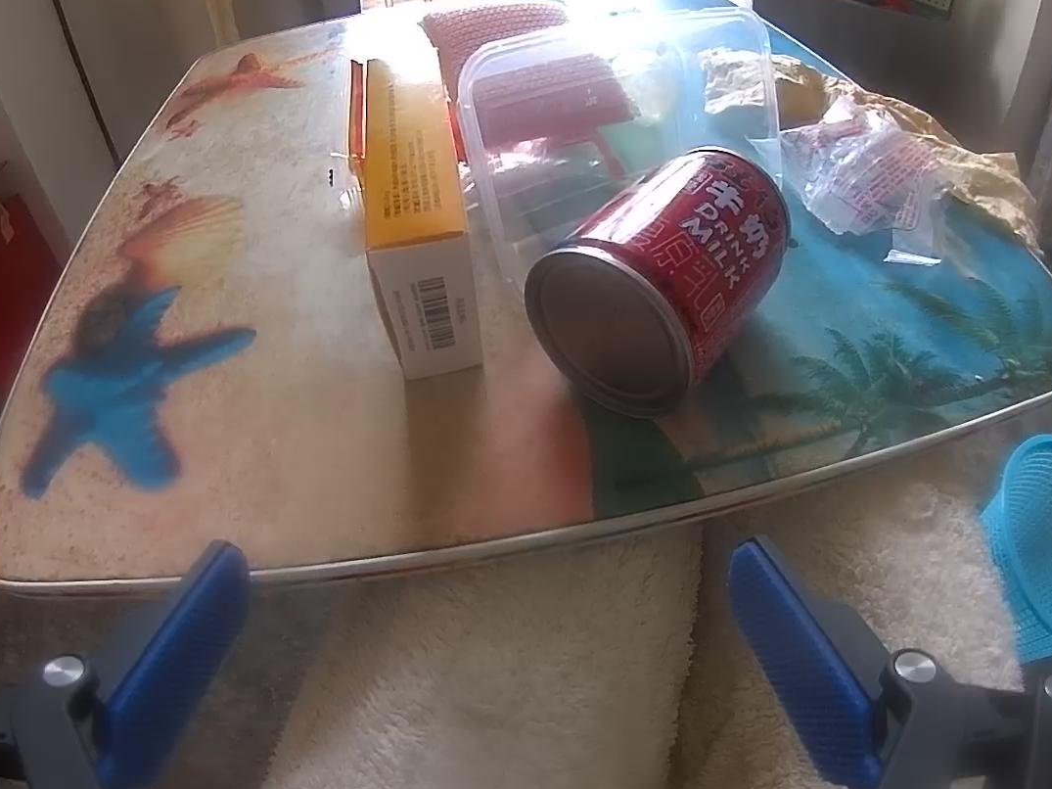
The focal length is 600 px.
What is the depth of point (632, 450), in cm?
20.0
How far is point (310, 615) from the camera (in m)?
0.185
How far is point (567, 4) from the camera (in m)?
0.336
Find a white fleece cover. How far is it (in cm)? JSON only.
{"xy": [479, 727], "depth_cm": 15.7}
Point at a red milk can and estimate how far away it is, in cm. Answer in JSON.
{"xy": [660, 282], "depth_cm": 16.2}
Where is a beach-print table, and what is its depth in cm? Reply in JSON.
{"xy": [214, 365], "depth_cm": 23.6}
